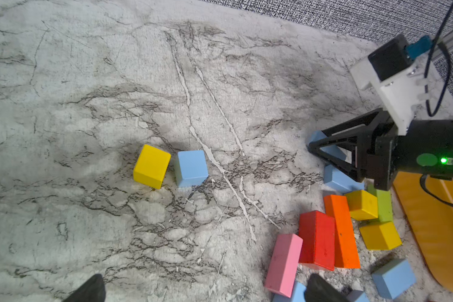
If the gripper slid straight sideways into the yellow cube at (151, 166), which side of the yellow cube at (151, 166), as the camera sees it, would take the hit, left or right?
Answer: Right.
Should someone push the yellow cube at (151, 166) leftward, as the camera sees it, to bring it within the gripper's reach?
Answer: No.
